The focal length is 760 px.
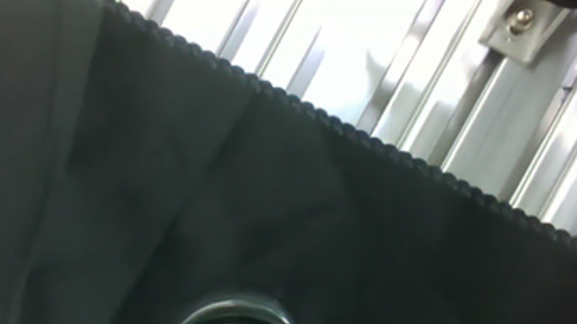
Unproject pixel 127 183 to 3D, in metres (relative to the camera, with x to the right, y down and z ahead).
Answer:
(-0.081, 0.011, 0.377)

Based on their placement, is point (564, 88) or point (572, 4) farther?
point (564, 88)

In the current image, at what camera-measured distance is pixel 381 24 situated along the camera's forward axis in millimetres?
392

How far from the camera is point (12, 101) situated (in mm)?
373

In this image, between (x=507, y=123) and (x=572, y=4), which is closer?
(x=572, y=4)

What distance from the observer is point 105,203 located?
1.232 ft

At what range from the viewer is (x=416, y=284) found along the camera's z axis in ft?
1.269

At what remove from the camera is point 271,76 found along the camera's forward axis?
0.386 meters

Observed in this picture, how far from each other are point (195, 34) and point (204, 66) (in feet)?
0.055

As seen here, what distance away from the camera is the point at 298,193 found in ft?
1.258

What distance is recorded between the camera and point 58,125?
37.5 centimetres

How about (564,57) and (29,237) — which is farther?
(564,57)

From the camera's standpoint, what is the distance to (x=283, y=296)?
0.381 metres

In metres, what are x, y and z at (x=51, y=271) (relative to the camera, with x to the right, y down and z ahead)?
(-0.119, 0.055, 0.372)

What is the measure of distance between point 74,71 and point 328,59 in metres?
0.128

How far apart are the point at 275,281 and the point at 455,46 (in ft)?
0.495

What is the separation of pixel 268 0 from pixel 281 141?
2.82 inches

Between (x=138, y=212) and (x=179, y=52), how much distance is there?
3.25 inches

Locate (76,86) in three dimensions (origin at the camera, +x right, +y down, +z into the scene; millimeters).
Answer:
(-106, -38, 376)

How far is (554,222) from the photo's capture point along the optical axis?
396 mm

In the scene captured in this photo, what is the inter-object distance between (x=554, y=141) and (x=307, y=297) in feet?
0.491
